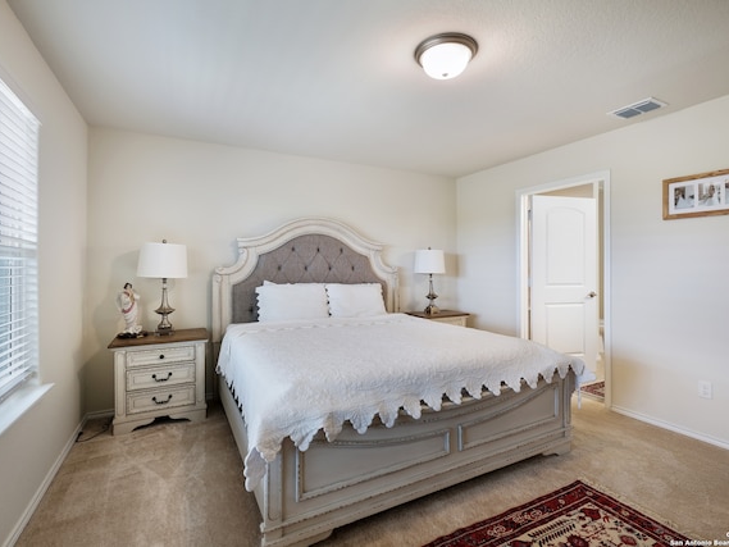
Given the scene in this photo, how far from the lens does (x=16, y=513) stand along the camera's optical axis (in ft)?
5.35

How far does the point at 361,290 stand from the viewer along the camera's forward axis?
3630mm

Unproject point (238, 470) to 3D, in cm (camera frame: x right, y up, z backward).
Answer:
(-74, -117, -216)

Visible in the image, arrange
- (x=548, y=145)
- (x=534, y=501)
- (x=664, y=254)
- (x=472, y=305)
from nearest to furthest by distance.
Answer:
(x=534, y=501), (x=664, y=254), (x=548, y=145), (x=472, y=305)

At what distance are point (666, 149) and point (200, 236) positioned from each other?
3905 millimetres

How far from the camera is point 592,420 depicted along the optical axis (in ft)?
9.33

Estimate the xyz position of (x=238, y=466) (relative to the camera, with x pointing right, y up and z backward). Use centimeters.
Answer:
(-76, -117, -220)

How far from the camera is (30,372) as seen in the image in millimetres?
1933

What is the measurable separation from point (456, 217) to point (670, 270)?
243cm

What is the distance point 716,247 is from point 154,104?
4072 millimetres

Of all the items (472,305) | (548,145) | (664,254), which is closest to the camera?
(664,254)

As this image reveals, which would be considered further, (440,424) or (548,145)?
(548,145)

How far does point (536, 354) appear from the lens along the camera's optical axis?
2.21 meters

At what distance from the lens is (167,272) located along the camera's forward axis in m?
2.82

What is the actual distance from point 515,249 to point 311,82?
108 inches

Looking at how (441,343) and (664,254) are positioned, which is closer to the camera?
(441,343)

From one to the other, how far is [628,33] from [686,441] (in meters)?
2.65

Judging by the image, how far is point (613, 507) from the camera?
1791 millimetres

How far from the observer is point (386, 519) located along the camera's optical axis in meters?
1.74

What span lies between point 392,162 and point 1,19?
3.05 meters

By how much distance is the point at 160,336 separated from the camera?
2.90 m

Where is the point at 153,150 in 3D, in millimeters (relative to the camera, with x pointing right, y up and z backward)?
(-1843, 1075, -3193)

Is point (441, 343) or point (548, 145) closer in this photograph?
point (441, 343)
